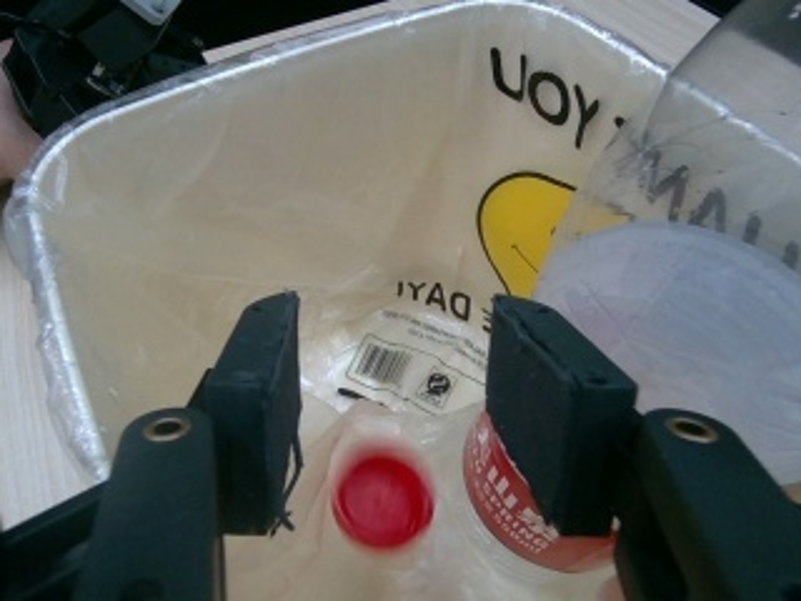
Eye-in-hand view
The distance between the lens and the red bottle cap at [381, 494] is 21.0 cm.
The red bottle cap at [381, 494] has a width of 3.6 cm.
